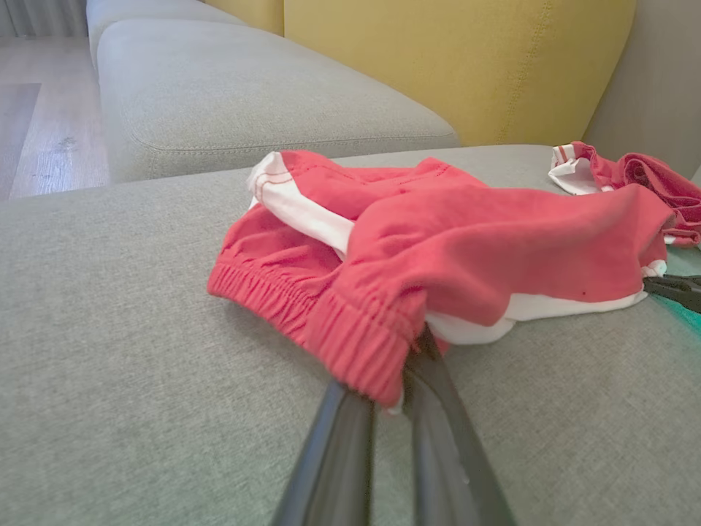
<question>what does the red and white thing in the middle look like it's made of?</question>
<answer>it looks like soft, stretchy fabric.</answer>
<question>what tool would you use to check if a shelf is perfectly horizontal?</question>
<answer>a spirit level</answer>
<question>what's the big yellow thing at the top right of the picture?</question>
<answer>a yellow sofa back cushion</answer>
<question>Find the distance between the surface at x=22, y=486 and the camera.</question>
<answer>11.1 centimetres</answer>
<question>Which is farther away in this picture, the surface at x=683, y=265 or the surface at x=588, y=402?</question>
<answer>the surface at x=683, y=265</answer>
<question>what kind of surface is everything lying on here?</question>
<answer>it's all lying on the seat of a grey sofa.</answer>
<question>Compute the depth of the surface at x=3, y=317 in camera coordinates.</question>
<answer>16.4 centimetres</answer>
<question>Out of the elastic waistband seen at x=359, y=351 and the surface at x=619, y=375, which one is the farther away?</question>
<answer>the surface at x=619, y=375</answer>
